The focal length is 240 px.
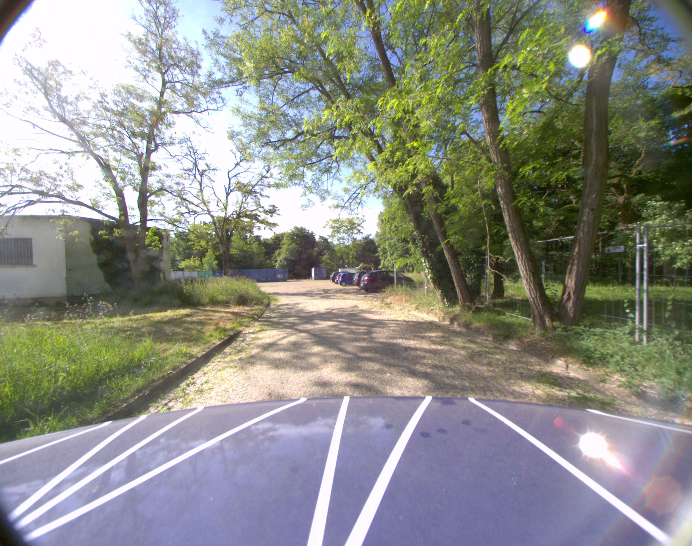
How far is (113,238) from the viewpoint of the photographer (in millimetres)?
12491

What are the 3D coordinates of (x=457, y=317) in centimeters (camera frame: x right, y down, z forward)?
(307, 117, 675)

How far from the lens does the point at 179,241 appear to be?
60.0 m

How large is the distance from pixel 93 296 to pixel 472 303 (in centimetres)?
1923

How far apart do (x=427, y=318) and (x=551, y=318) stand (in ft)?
13.7

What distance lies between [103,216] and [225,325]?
10.3 meters

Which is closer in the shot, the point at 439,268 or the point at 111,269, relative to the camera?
the point at 439,268

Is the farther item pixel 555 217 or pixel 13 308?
pixel 13 308

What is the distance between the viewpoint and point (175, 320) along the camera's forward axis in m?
8.58

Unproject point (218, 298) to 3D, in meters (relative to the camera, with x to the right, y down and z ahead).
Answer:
(-6.78, 1.19, 12.80)

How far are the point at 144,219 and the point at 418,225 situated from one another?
14.2 metres

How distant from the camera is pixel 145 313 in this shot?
1059 centimetres

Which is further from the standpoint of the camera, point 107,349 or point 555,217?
point 555,217

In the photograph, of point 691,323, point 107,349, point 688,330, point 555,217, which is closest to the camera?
point 107,349

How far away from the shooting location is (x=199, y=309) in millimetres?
12268

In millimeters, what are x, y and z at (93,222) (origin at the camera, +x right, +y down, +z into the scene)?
(-14143, -2989, 13557)

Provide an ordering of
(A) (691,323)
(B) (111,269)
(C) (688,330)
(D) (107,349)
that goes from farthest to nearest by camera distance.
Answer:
1. (B) (111,269)
2. (A) (691,323)
3. (C) (688,330)
4. (D) (107,349)

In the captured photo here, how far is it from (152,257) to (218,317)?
45.8 ft

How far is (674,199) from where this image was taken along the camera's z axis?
1874 centimetres

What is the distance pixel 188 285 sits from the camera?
1355cm

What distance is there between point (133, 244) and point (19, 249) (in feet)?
14.9

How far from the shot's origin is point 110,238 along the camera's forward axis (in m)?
14.7

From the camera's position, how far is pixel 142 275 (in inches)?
531
